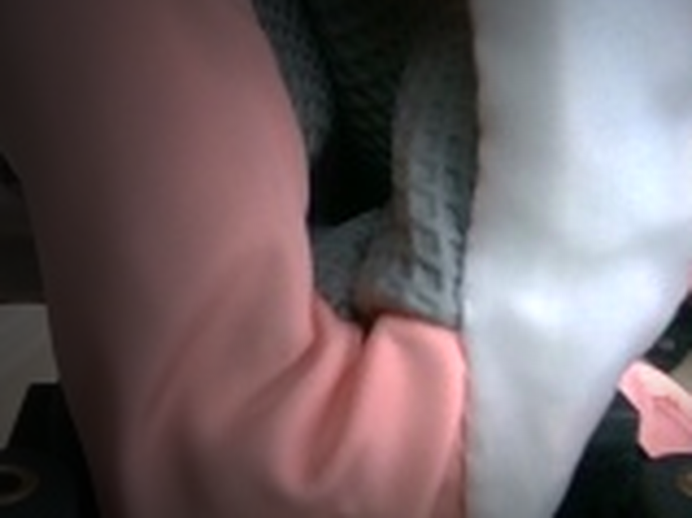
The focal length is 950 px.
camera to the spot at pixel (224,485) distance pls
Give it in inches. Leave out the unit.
3
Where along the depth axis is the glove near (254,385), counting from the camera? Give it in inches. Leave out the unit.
3
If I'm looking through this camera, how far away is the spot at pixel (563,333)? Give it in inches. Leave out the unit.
3
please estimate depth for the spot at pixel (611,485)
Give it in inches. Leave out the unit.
3
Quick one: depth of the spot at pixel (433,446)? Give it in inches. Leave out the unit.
3
